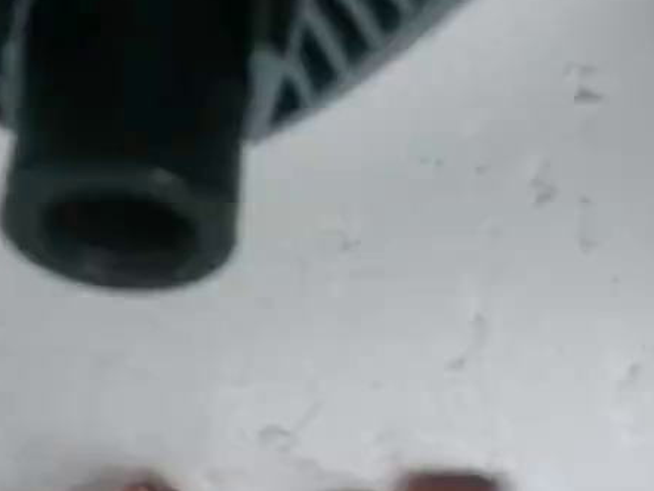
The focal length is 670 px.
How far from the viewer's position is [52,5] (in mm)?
58

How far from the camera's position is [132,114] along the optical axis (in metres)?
0.055

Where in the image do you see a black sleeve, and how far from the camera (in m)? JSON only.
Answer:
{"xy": [127, 119], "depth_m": 0.055}

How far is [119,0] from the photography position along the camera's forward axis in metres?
0.057

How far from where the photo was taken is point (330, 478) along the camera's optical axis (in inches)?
8.23

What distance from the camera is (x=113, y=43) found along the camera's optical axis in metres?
0.056

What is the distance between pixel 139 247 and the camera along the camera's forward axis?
6.4 centimetres

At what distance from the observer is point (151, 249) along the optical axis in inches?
2.52

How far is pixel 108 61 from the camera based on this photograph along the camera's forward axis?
56 mm

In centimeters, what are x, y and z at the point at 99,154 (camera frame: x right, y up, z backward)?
(-1.8, 0.7, -5.4)
